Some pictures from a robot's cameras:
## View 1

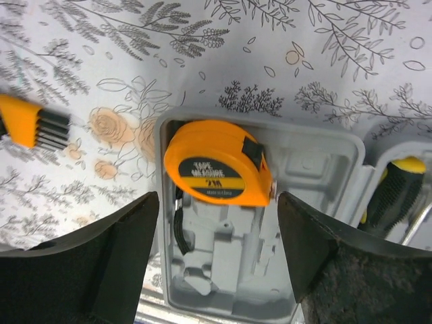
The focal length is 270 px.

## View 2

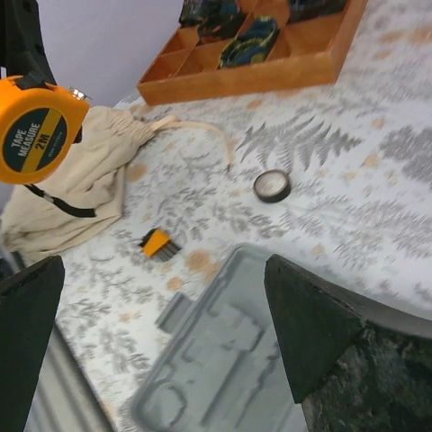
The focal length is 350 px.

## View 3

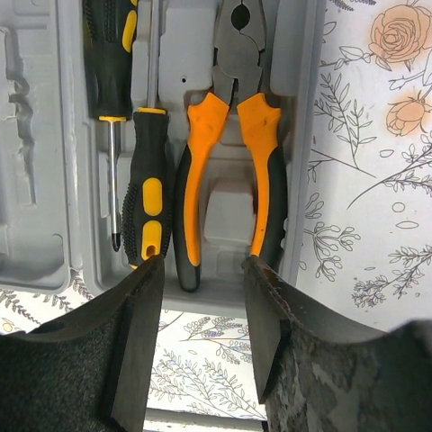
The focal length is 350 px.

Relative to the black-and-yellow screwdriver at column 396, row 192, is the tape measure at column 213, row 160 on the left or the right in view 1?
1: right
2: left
2: left
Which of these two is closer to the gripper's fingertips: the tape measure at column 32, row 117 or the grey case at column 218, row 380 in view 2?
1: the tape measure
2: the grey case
1: the tape measure
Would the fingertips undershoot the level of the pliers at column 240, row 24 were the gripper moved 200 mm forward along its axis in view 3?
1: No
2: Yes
1: No
